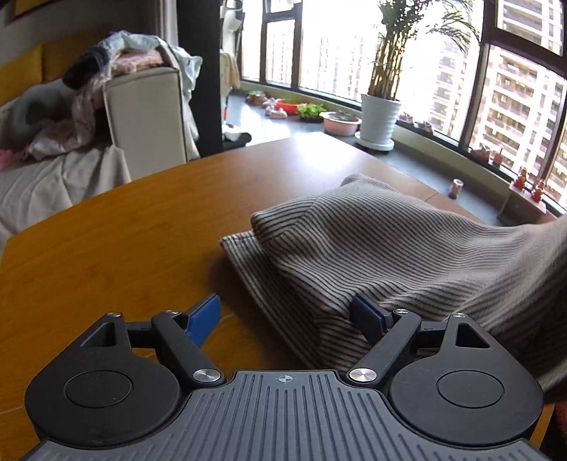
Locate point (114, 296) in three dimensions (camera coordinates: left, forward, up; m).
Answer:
(0.142, 0.186, -0.051)

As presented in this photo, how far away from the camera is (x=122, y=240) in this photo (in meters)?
0.239

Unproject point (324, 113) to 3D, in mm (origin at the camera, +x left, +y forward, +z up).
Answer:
(-362, 2213, 1114)

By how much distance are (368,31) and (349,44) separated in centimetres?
26.3

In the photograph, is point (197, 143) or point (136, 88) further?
point (197, 143)

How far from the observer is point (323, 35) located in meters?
2.167

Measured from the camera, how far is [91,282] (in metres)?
0.194

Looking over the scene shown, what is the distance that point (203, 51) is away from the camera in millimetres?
1042

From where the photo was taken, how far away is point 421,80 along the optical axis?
5.298 feet

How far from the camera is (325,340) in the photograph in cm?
14.3

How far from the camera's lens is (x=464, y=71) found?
1.290 m

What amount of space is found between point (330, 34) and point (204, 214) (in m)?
2.771

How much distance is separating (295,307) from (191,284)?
0.296 ft

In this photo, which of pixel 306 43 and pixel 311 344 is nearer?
pixel 311 344

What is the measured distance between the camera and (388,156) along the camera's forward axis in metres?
1.807

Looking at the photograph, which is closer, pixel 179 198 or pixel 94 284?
pixel 94 284

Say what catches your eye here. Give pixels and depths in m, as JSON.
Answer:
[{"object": "potted plant", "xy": [379, 117], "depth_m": 1.687}, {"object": "pale armchair", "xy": [145, 114], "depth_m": 0.652}, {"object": "wooden table", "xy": [124, 241], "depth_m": 0.238}]

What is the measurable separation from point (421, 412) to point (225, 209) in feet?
0.882
